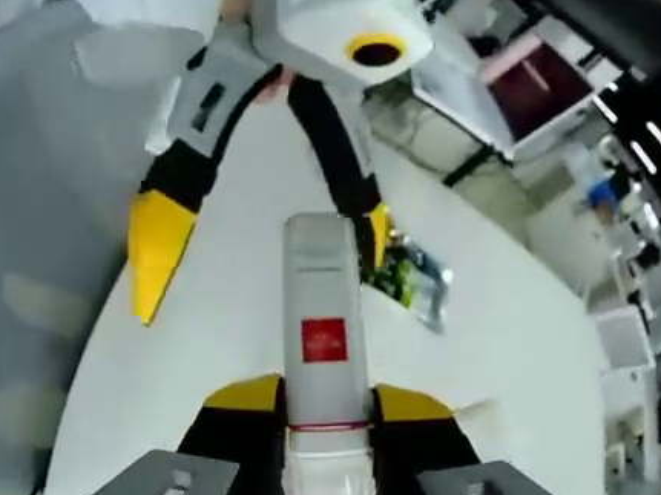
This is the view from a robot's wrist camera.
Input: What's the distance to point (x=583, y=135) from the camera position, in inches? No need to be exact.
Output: The depth is 114 in.
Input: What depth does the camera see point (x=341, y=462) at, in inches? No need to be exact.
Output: 3 in or so.
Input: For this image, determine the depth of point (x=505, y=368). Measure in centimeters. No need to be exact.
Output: Approximately 46 cm.
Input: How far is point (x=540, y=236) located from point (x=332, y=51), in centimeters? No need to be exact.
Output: Roughly 305 cm in a straight line.
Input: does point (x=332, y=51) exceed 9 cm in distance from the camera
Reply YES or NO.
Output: YES
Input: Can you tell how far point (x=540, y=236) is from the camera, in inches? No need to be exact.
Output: That's 99 in.
